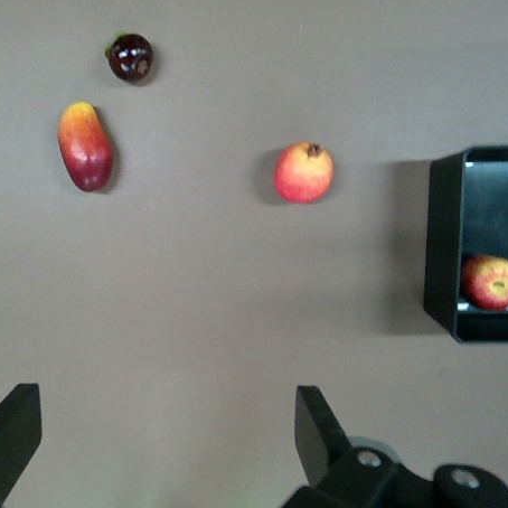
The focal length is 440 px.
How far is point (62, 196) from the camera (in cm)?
64.6
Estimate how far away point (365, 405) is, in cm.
65.7
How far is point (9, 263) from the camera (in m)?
0.665
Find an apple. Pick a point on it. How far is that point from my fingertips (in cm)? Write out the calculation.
Where the fingertips would meet: pixel (167, 408), depth ≈ 16.4 cm
Apple: pixel (492, 283), depth ≈ 55.5 cm
Ahead = object depth − fingertip depth = 55.5 − 16.4 = 39.1 cm
Right of the fingertips ≈ 39.5 cm
Down from the fingertips ≈ -1.1 cm
Distance = √(ahead² + right² + down²) = √(39.1² + 39.5² + (-1.1)²) = 55.6 cm
